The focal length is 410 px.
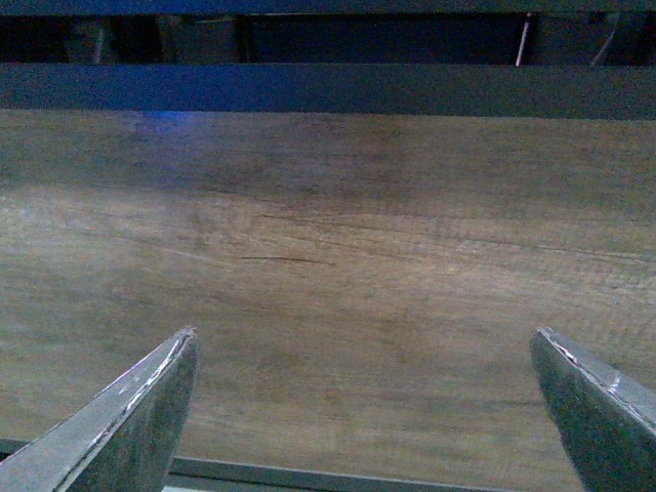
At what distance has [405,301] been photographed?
1.140ft

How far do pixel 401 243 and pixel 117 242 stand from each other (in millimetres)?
244

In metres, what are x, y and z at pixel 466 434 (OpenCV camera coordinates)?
(0.145, 0.192, 0.424)

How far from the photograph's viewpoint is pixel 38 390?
1.530ft

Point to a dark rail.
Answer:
[329, 88]

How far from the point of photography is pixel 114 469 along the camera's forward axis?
0.068 meters

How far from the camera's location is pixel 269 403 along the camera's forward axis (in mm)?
441

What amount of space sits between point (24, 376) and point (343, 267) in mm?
398

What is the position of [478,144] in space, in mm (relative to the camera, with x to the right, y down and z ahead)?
(102, -73, 276)

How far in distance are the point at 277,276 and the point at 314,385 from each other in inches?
5.27

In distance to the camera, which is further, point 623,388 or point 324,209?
point 324,209

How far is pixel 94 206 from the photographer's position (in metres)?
0.340

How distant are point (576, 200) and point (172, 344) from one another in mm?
292

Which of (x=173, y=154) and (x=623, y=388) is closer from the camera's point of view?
(x=623, y=388)

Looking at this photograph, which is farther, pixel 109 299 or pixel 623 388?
pixel 109 299

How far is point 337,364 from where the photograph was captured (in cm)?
39.4

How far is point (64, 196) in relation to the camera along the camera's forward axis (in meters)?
0.339

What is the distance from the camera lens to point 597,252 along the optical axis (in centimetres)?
30.2
